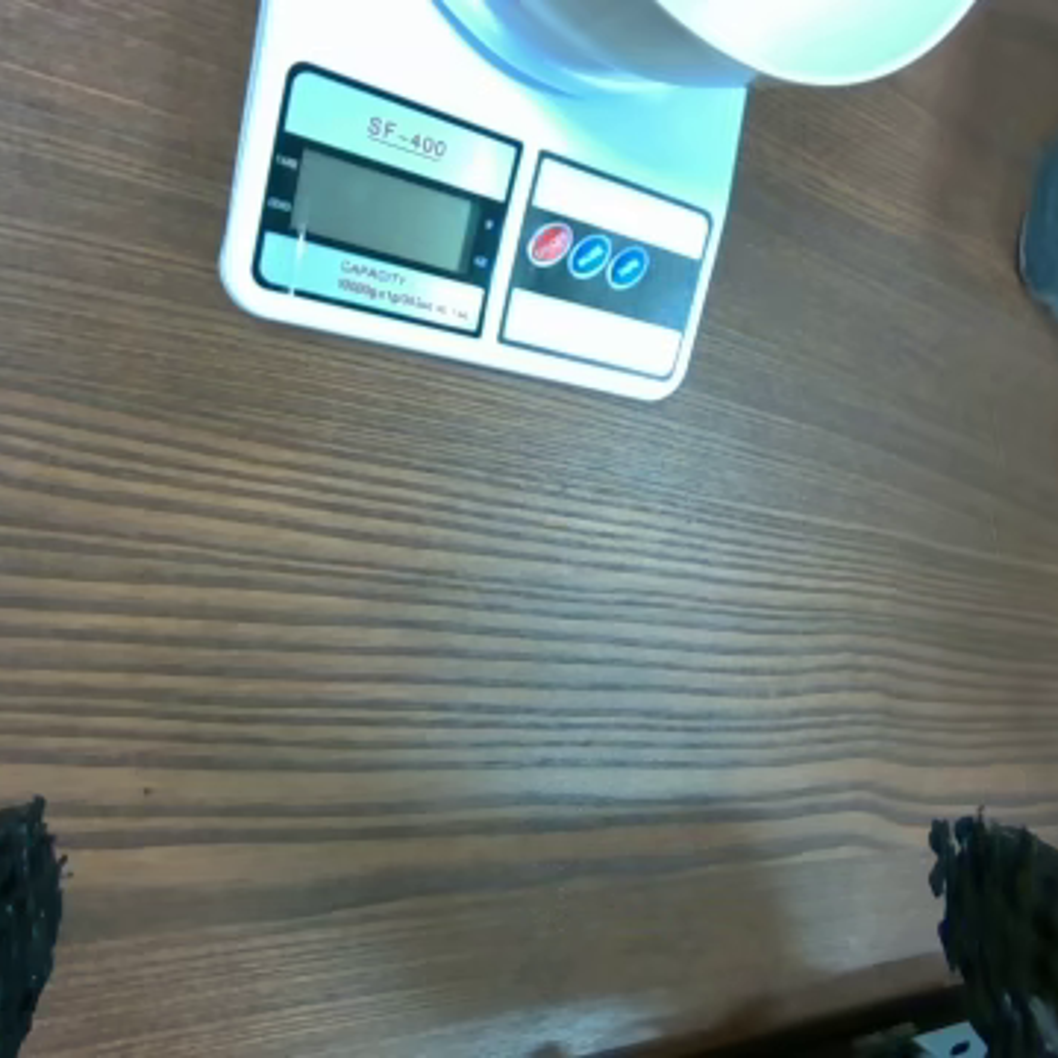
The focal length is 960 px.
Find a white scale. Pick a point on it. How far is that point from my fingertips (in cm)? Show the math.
Where the fingertips would meet: at (512, 869), depth ≈ 9.5 cm
White scale: at (477, 210), depth ≈ 26.4 cm
Ahead = object depth - fingertip depth = 26.4 - 9.5 = 16.9 cm
Right of the fingertips ≈ -1.1 cm
Down from the fingertips ≈ -12.3 cm
Straight-line distance = √(ahead² + right² + down²) = √(16.9² + (-1.1)² + (-12.3)²) = 20.9 cm
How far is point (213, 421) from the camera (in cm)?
25.7
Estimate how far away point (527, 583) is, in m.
0.317
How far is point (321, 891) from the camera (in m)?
0.297
